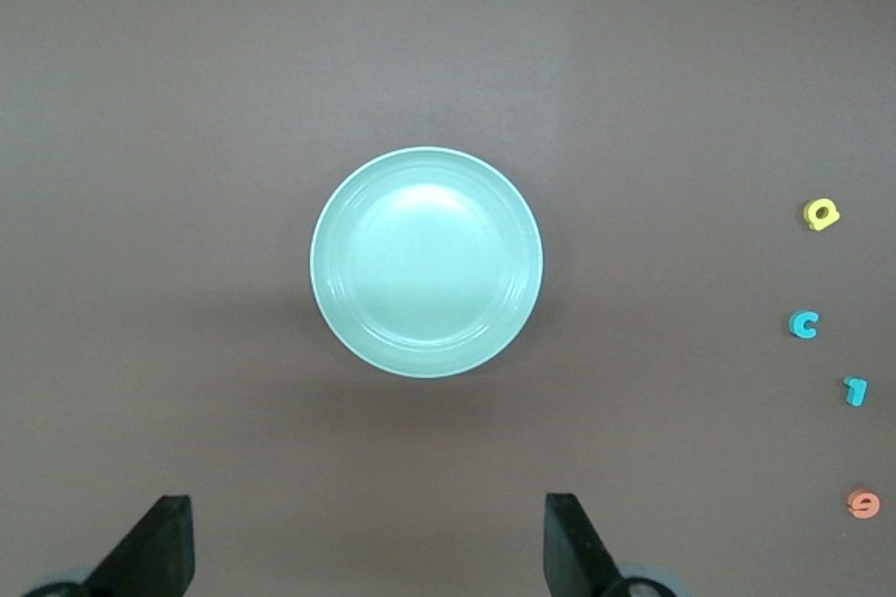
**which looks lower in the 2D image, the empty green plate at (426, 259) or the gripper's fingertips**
In the 2D image, the gripper's fingertips appear lower than the empty green plate at (426, 259).

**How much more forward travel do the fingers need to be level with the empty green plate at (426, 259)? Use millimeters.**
Something like 370 millimeters.

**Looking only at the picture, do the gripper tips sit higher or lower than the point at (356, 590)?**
The gripper tips are higher in the picture.

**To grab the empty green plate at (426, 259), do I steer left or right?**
Right, no doubt.

